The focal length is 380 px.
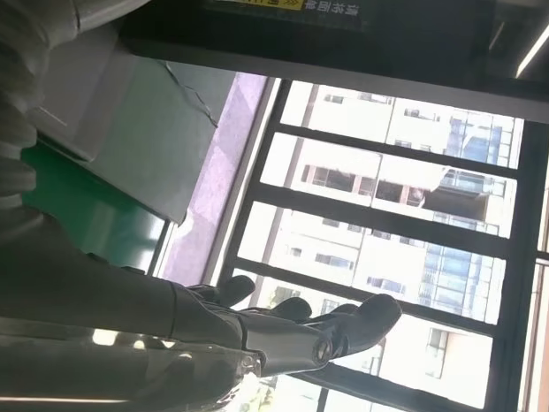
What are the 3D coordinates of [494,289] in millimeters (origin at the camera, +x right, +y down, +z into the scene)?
(1422, 539, 2356)

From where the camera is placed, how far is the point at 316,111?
9.762 feet

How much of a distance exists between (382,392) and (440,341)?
1.597ft

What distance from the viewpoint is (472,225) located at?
2500 mm

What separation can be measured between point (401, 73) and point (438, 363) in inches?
94.42

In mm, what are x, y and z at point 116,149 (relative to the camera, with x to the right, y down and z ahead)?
(-224, -80, 555)

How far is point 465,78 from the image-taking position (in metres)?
0.367

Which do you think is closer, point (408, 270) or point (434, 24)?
point (434, 24)

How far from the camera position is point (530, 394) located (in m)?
2.109

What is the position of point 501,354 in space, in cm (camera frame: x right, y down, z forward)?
(139.2, 91.3, 222.4)

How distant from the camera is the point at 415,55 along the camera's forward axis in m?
0.382

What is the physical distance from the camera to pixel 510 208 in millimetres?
2480

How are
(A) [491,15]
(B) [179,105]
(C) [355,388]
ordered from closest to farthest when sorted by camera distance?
(A) [491,15] → (B) [179,105] → (C) [355,388]

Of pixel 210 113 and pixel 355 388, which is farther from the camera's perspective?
pixel 355 388

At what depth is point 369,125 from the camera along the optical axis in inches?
112.62

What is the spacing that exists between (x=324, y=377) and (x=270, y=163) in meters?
1.549

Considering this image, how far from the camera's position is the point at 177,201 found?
73.9 centimetres

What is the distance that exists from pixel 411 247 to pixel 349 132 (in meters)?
0.981

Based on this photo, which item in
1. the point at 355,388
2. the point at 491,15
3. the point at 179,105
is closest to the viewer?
the point at 491,15

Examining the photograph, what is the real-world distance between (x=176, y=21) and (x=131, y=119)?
7.04 inches

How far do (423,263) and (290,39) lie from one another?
2370 mm

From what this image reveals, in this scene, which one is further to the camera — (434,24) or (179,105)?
(179,105)

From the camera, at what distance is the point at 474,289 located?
2385mm
